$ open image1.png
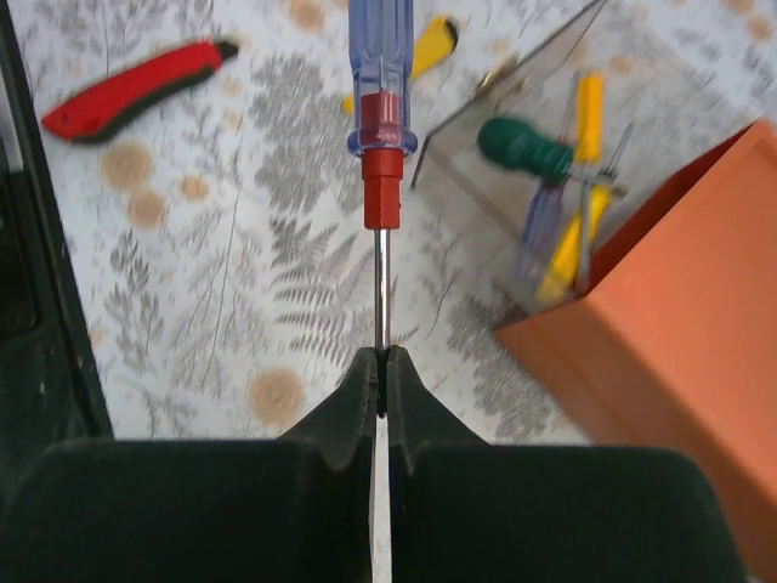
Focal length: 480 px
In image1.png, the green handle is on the right.
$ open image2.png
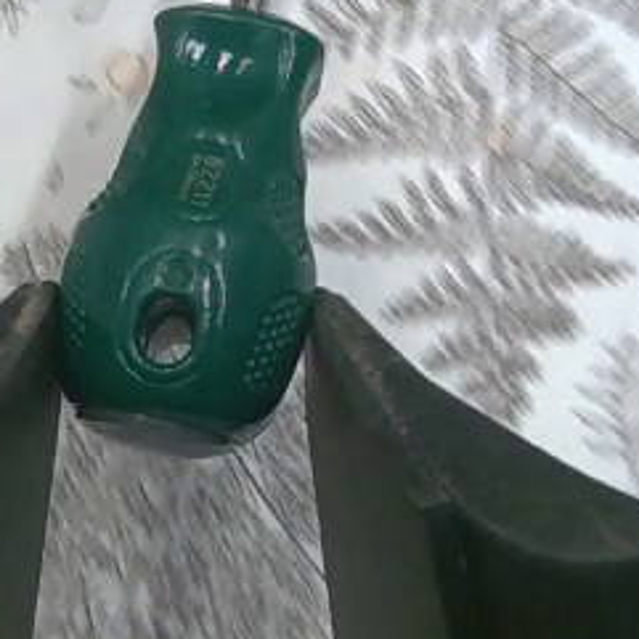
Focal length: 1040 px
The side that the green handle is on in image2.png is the left.
